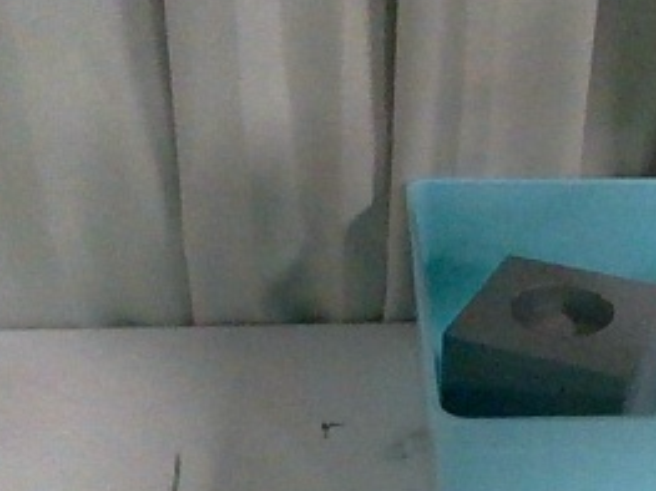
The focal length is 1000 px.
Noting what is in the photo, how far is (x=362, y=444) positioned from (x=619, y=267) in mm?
196

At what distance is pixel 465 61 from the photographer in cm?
53.5

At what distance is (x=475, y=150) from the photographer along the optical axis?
565 millimetres

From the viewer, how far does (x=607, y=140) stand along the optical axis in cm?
58.1

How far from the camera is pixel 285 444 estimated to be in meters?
0.524

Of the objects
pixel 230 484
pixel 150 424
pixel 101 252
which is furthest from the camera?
pixel 101 252

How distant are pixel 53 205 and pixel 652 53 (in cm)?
35.2

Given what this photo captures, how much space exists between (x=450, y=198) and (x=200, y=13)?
0.168 m

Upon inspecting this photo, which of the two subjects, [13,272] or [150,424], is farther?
[13,272]

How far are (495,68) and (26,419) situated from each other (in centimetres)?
31.8

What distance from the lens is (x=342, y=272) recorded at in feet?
2.019

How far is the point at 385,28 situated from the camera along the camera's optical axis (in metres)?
0.540

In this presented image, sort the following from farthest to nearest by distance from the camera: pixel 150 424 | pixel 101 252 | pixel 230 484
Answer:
1. pixel 101 252
2. pixel 150 424
3. pixel 230 484

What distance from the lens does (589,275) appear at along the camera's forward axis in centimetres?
49.1

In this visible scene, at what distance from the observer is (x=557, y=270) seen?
49.7cm

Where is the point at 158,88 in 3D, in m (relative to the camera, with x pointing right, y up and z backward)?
(-0.092, 0.085, -0.562)

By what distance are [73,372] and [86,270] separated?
0.210ft

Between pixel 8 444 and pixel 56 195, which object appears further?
pixel 56 195

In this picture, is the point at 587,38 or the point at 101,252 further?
the point at 101,252

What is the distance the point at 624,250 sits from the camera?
587 mm

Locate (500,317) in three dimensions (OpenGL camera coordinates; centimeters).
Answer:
(8.1, -3.4, -46.2)

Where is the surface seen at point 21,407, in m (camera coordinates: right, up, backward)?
(-0.170, -0.091, -0.562)

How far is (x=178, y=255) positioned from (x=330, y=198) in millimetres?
102
